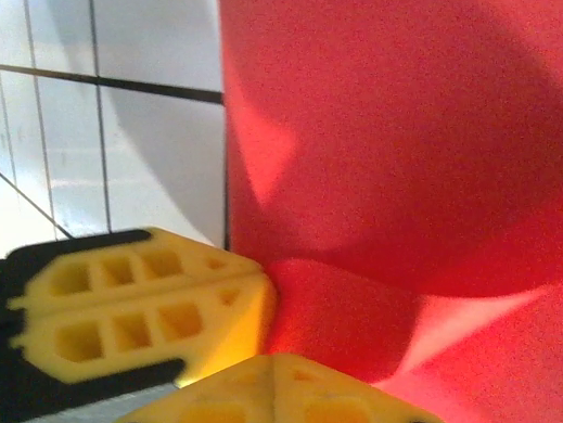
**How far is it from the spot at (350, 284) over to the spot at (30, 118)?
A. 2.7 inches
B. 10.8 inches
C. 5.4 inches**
B. 10.8 inches

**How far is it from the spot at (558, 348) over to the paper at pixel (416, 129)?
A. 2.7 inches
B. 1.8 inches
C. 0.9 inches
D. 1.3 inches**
B. 1.8 inches

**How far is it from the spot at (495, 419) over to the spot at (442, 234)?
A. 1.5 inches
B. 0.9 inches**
A. 1.5 inches

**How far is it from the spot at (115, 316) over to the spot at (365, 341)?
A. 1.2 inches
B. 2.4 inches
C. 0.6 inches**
B. 2.4 inches

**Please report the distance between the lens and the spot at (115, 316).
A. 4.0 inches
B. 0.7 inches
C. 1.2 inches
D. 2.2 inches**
A. 4.0 inches

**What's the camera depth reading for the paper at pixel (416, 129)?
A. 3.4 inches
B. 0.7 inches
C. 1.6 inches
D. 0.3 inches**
A. 3.4 inches

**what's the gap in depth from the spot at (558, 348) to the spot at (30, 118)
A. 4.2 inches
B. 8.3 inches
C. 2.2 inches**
B. 8.3 inches

